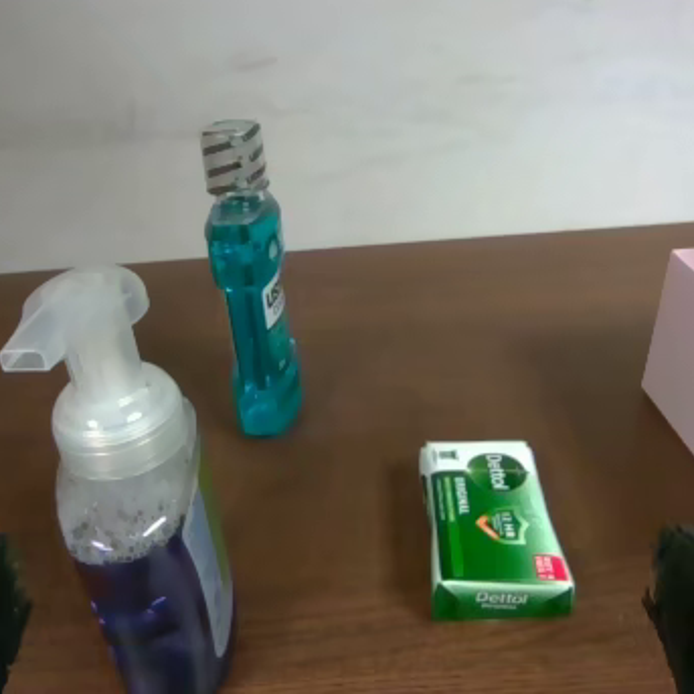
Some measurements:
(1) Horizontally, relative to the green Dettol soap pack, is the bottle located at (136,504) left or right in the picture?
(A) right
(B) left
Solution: B
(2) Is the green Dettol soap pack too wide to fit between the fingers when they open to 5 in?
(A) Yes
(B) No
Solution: B
